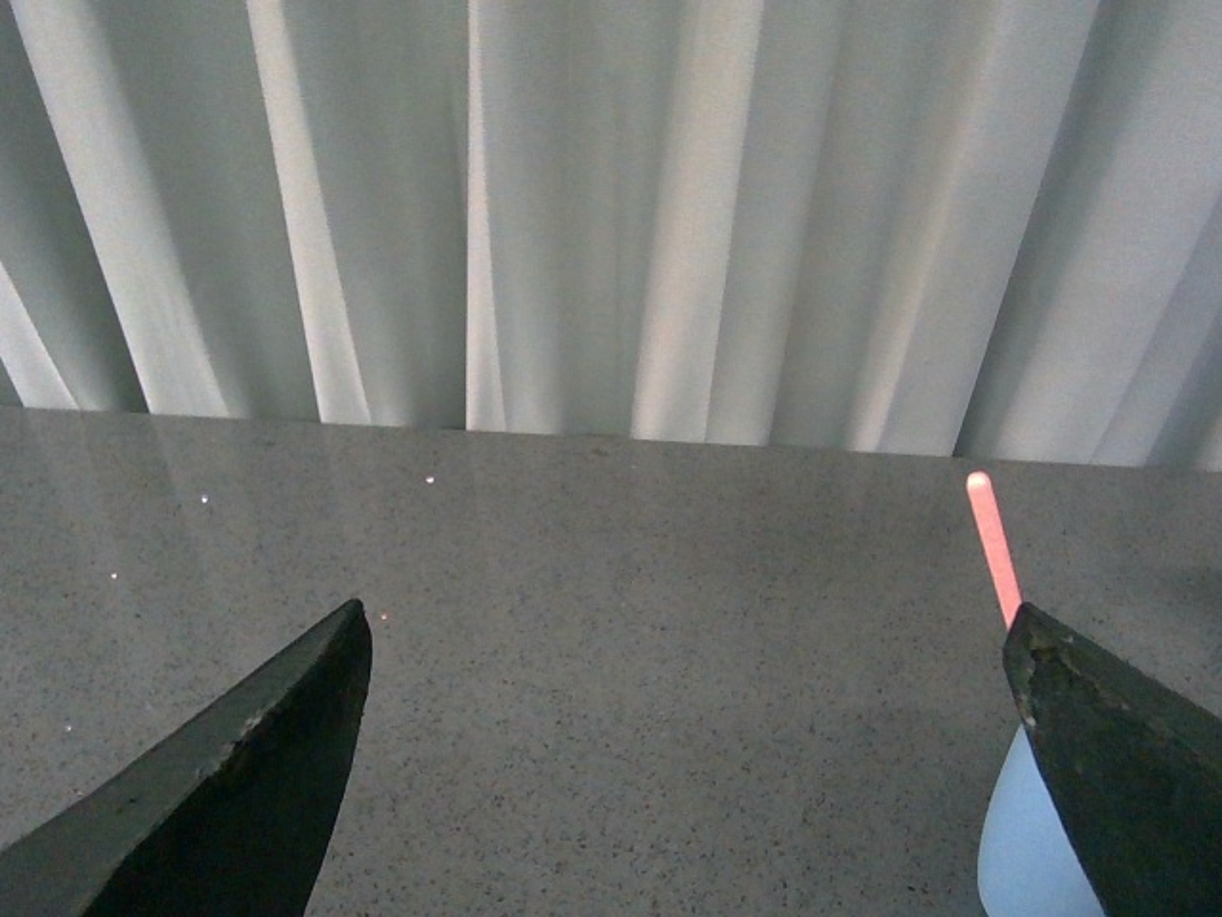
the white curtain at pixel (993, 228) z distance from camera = 55 cm
